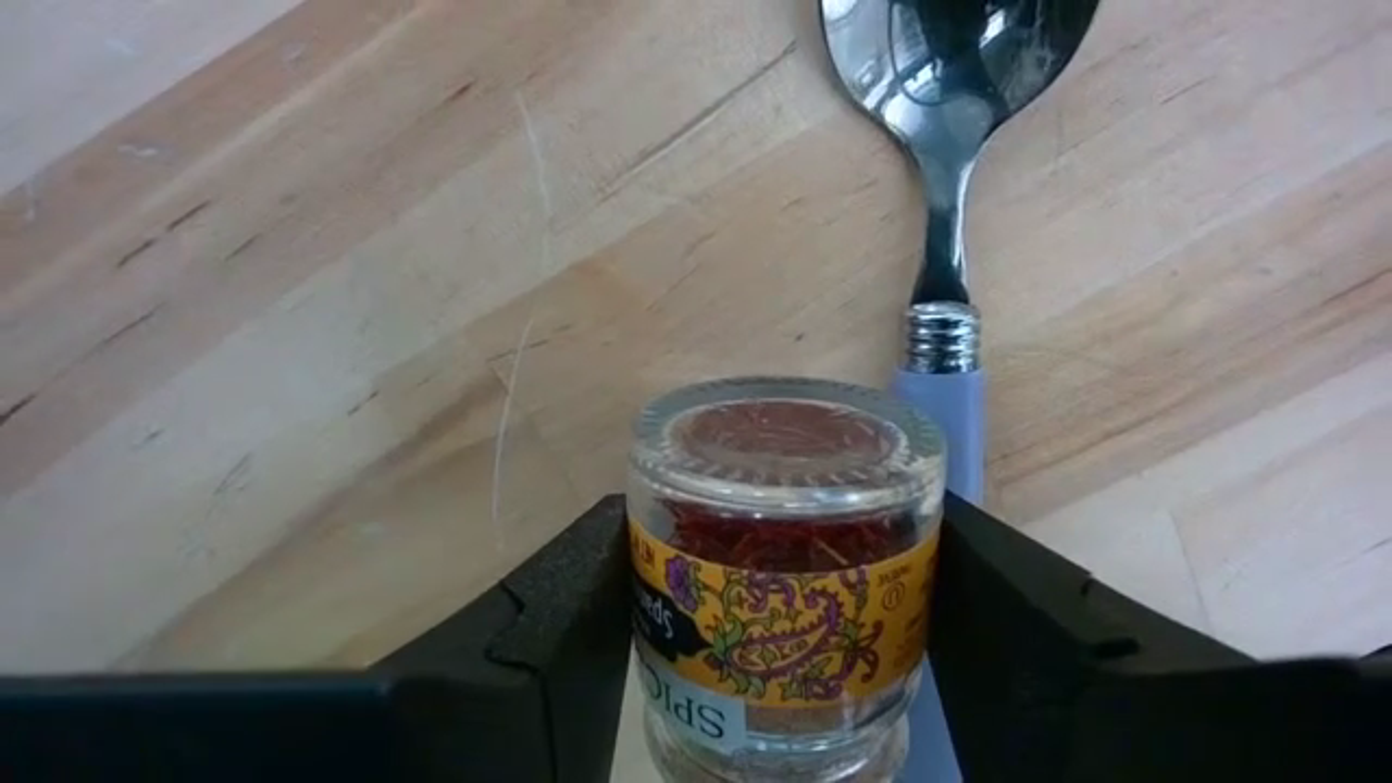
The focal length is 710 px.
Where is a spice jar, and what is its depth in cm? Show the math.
Position in the image: (786, 468)
Opposite edges: (636, 580), (929, 580)
Apparent size = 929 - 636 = 293 px
Real size ≈ 3.5 cm
Distance = focal length · real size / apparent size = 710 · 3.5 / 293 = 8.5 cm
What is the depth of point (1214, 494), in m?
0.12
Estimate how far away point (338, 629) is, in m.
0.12
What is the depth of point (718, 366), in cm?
11.1
